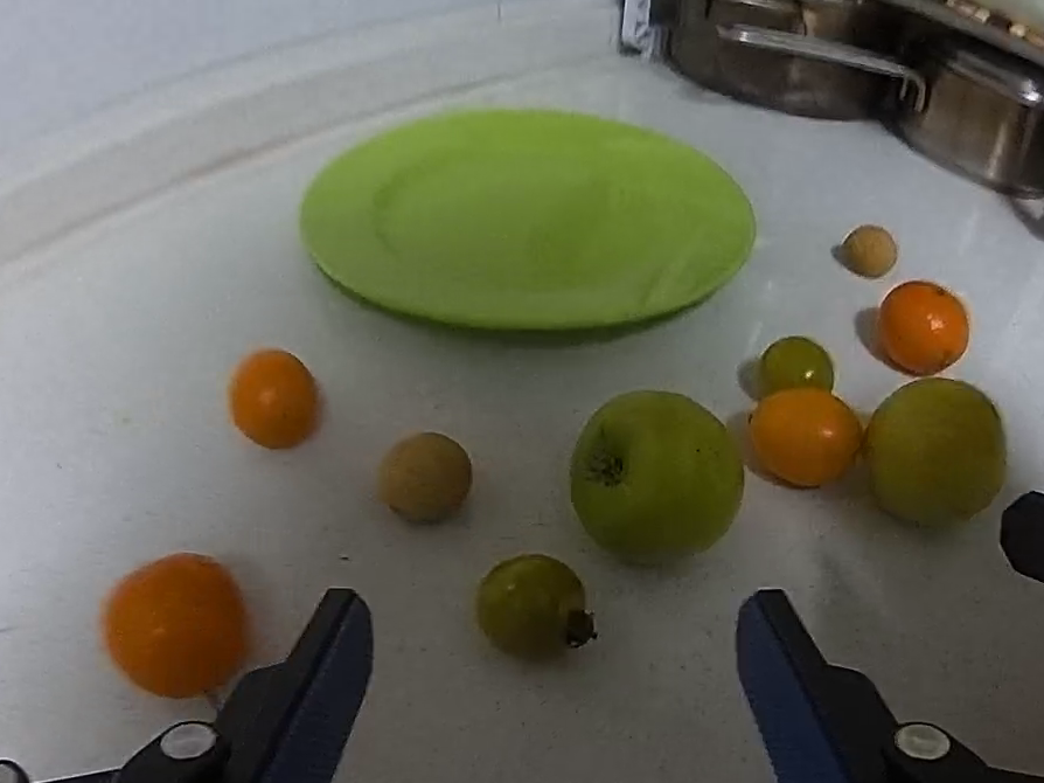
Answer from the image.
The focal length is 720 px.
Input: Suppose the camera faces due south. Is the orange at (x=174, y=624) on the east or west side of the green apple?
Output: East.
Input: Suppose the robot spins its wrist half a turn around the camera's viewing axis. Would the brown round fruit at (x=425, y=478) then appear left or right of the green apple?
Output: Right.
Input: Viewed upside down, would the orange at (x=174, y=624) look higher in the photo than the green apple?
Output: Yes.
